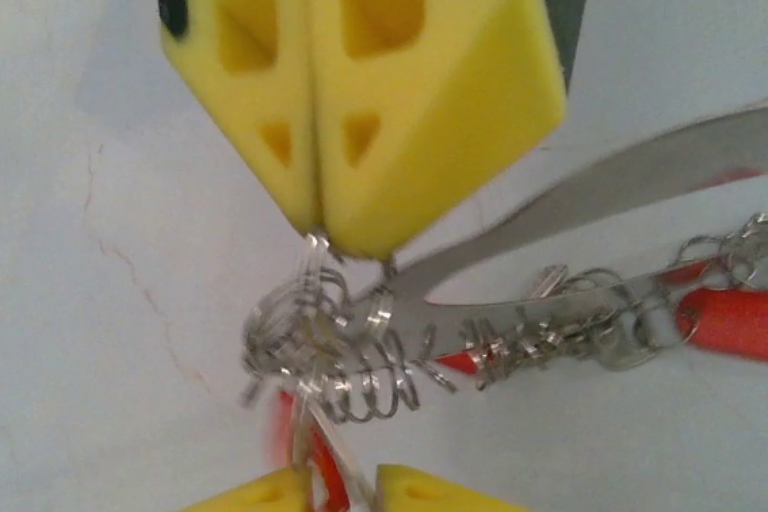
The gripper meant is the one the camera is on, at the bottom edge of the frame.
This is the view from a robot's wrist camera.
Question: How far does the arm still need to advance before the fingertips are even with the red-tagged key at (728, 321)? Measure in mm. Return JSON.
Answer: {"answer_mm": 82}

Question: Relative to the hand, does the red-tagged key at (728, 321) fall on the left or right? Return JSON.
Answer: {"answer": "right"}

